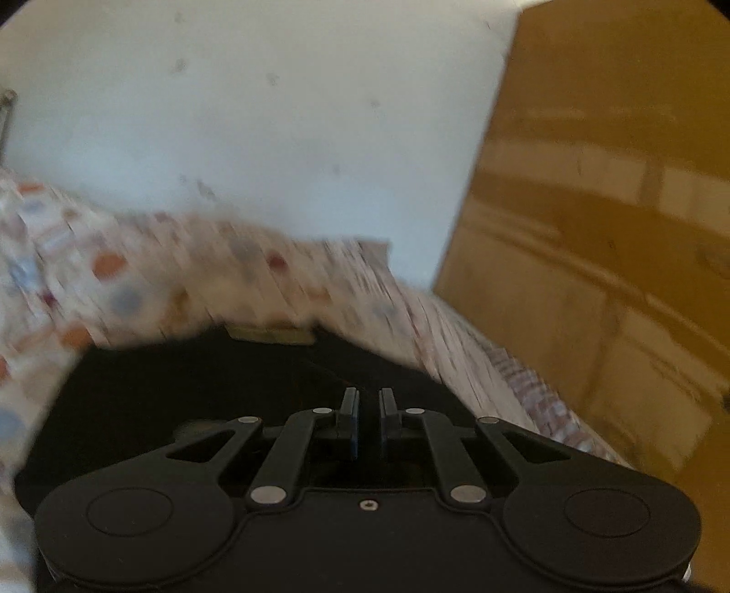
How much distance separates the camera from the spot at pixel (x=301, y=234)? [cm]
Approximately 137.8 cm.

Estimate depth: the spot at pixel (x=179, y=475). [cm]
That's 6.1 cm.

how far between the spot at pixel (x=633, y=373) and the spot at pixel (x=179, y=475)
[cm]
95.5 cm

Give me the depth of the spot at pixel (x=405, y=75). [cm]
I'd say 120.4 cm.

What's the camera depth reading for the spot at pixel (x=326, y=309)? [cm]
I'd estimate 58.3 cm.

100 cm: is the spot at pixel (x=559, y=413) farther than that from the camera? Reply YES or NO.
NO

